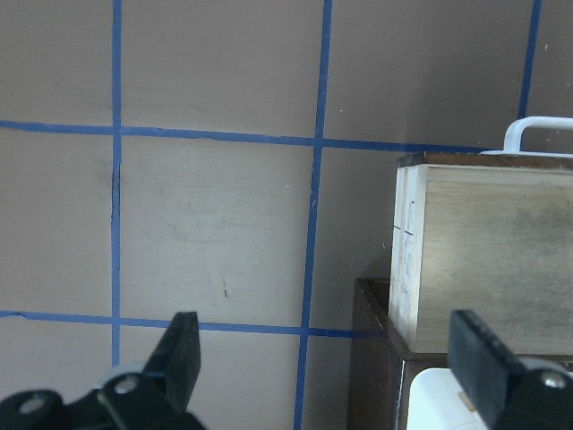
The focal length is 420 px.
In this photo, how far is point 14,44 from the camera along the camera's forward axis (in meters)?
0.482

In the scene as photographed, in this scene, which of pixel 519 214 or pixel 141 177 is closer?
pixel 519 214

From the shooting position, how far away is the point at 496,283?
39.4 cm

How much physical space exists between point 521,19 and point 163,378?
1.806 ft

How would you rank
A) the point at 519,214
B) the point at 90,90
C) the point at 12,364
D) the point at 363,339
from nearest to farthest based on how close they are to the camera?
the point at 519,214 → the point at 363,339 → the point at 90,90 → the point at 12,364

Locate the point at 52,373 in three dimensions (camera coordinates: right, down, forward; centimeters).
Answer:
(-31.1, 20.5, 53.8)

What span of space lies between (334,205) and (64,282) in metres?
0.349

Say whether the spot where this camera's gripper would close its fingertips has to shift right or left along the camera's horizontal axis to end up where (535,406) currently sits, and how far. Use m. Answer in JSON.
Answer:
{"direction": "right", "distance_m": 0.038}

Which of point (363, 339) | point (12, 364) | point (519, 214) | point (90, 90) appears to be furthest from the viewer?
point (12, 364)

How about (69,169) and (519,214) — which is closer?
(519,214)

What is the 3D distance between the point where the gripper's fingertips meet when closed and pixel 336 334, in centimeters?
39.5

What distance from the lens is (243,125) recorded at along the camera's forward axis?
0.498 meters

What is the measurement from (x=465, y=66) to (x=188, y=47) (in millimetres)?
324

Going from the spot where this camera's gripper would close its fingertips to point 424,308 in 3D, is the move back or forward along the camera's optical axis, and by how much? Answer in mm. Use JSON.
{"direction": "forward", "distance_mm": 235}

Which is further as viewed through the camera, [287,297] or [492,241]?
[287,297]

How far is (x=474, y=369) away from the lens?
0.122 meters

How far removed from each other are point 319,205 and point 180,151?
17.9 centimetres

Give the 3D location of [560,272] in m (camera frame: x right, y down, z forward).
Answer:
(0.252, 0.056, 0.394)

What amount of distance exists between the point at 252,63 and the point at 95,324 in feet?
1.242

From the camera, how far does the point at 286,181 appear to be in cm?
50.8

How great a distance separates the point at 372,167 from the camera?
0.506 metres

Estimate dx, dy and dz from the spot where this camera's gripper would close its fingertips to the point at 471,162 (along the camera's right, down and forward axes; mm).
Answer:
(123, -78, 158)

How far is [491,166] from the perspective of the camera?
1.041 ft

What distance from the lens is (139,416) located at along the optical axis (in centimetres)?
8.3

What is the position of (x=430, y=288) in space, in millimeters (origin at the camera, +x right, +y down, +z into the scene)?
(128, 70, 393)

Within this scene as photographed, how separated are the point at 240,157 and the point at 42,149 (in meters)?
0.236

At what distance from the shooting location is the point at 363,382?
0.450 metres
